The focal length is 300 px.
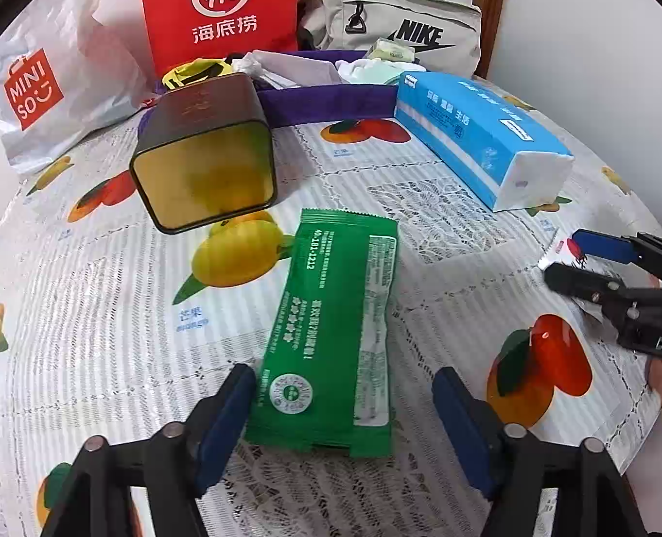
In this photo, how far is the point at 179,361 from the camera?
12.0 cm

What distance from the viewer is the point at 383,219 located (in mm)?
170

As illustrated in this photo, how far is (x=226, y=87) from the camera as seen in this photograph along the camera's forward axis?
0.175 m

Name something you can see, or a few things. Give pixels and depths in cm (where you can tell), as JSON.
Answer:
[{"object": "fruit-print tablecloth", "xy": [82, 296]}, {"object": "dark tin", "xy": [204, 150], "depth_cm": 14.0}, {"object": "green packet", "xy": [333, 335], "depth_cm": 12.5}]

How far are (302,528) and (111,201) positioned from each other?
259 millimetres

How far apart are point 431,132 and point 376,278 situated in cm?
16.2

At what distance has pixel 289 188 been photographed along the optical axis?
0.198 metres

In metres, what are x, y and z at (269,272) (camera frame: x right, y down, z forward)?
(-0.032, 0.002, 0.152)

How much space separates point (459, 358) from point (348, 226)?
3.57 inches

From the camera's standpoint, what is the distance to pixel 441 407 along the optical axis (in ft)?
0.314

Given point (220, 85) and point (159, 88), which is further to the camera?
point (159, 88)

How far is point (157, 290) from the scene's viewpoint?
14.5 centimetres

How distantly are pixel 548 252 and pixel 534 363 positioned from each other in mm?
92

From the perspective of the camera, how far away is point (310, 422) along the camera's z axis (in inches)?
4.03

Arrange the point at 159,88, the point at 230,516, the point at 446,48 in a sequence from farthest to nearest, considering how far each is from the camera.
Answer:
the point at 446,48
the point at 159,88
the point at 230,516

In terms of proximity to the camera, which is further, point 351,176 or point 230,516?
point 351,176

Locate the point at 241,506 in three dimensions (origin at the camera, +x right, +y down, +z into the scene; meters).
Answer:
(-0.036, 0.090, 0.084)

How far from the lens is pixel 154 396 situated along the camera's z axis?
0.109 meters
